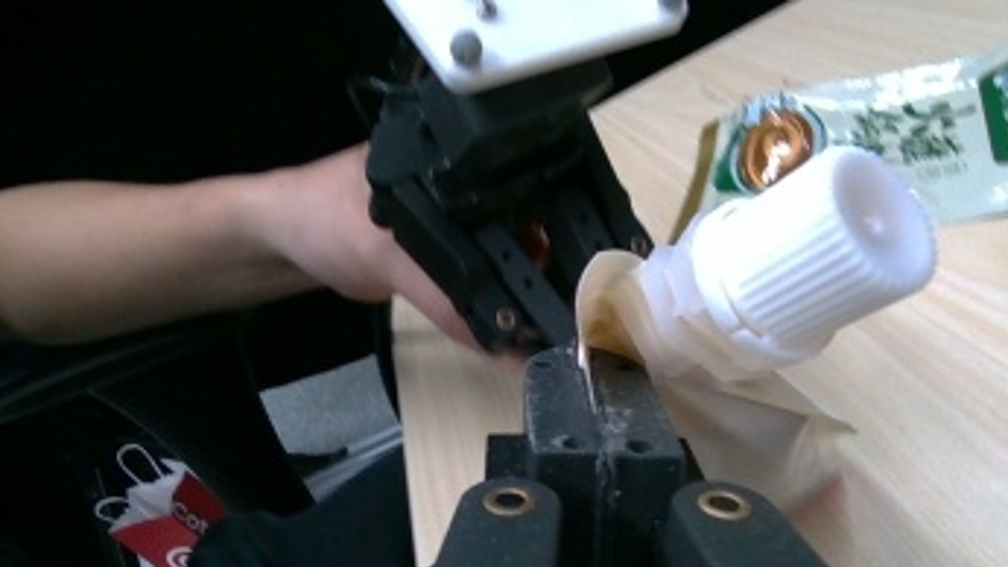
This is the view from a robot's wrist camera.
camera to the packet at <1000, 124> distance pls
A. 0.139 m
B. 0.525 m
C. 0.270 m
C.
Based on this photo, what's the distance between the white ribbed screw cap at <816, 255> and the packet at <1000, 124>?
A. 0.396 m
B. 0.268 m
B.
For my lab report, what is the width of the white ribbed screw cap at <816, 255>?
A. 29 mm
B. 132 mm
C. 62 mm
A.
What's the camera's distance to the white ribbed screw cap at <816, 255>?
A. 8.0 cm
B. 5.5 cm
A.
